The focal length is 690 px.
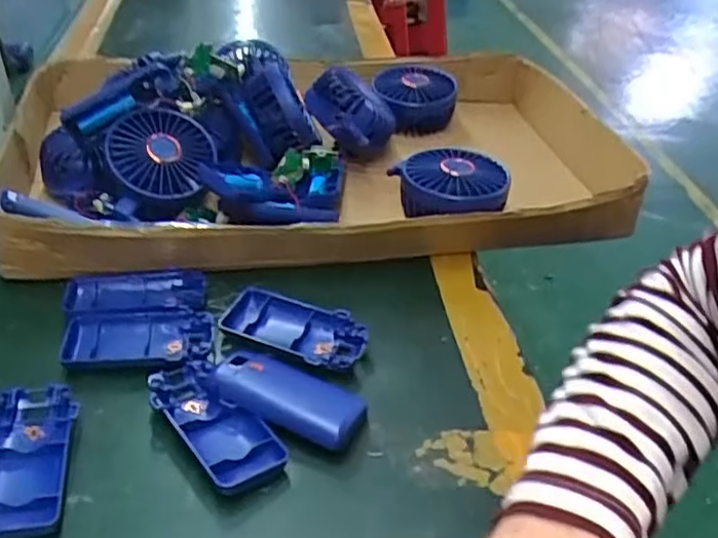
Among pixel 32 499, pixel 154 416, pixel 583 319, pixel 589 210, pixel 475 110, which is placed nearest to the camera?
pixel 32 499

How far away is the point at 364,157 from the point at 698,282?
1.205ft

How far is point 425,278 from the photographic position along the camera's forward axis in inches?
21.51

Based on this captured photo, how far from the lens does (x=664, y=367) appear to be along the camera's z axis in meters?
0.33

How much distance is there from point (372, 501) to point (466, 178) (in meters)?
0.29

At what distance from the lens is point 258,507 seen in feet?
1.18

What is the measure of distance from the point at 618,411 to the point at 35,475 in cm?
29.1

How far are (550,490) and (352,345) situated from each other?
18.6cm

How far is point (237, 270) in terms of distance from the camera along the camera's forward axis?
20.72 inches

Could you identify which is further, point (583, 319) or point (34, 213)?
point (583, 319)

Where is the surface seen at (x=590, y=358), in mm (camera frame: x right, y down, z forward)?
(113, 44, 350)

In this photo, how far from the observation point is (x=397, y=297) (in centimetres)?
52.1

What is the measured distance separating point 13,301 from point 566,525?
398 millimetres

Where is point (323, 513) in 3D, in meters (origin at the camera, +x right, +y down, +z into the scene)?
(-0.019, 0.127, 0.361)

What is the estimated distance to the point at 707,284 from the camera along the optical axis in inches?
13.72

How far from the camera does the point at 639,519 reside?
0.29m

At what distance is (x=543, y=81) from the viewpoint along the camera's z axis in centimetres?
78.5

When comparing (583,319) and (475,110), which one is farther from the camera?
(583,319)

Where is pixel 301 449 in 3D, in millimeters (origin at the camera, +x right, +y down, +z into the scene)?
(-33, 102, 390)

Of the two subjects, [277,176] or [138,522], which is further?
[277,176]

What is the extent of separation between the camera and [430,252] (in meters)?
0.55

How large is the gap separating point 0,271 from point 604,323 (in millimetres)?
412

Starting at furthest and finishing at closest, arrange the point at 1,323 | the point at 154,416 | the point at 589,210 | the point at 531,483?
the point at 589,210 > the point at 1,323 > the point at 154,416 > the point at 531,483
